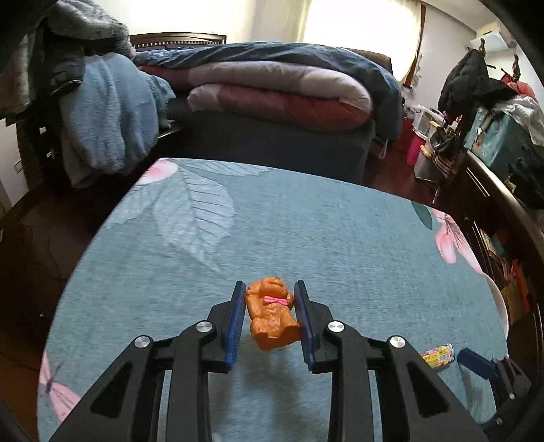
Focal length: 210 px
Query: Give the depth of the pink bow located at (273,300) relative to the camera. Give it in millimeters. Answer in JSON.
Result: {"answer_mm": 113}
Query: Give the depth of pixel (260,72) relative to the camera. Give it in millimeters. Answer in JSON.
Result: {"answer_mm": 426}
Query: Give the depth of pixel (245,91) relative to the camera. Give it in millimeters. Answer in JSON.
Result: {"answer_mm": 473}
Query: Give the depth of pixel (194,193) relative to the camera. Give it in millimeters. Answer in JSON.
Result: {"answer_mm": 239}
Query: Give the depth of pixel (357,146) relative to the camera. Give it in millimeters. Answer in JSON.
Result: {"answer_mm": 450}
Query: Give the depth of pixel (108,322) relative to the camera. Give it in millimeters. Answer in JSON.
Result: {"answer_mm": 119}
